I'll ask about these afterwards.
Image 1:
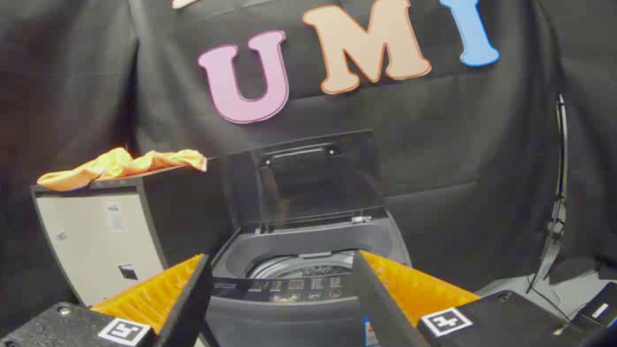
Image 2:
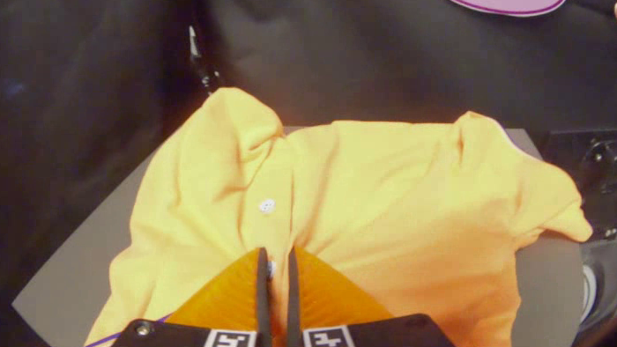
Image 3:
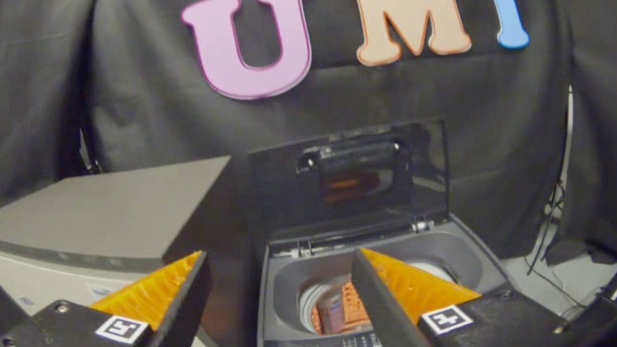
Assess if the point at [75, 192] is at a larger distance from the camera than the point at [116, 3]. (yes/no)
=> no
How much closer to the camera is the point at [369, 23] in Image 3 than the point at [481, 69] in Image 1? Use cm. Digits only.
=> 18.5
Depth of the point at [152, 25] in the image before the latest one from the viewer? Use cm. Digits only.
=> 29.0
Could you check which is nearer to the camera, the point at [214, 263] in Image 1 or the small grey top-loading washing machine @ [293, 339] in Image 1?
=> small grey top-loading washing machine @ [293, 339] in Image 1
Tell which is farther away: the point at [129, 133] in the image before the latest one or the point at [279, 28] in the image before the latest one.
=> point at [279, 28] in the image before the latest one
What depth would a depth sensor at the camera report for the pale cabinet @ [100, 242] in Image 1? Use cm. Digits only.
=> 43.3
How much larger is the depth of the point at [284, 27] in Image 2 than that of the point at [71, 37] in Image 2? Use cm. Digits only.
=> 22.5
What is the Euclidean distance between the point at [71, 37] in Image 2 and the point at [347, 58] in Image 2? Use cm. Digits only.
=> 41.0
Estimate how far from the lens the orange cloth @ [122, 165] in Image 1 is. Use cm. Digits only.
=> 43.3
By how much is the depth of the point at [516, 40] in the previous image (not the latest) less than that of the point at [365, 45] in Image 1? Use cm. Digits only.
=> 45.6
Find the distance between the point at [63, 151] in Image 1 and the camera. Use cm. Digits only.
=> 61.5
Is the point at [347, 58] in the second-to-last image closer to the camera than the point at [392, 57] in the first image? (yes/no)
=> yes
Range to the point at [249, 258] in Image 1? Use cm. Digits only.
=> 66.8
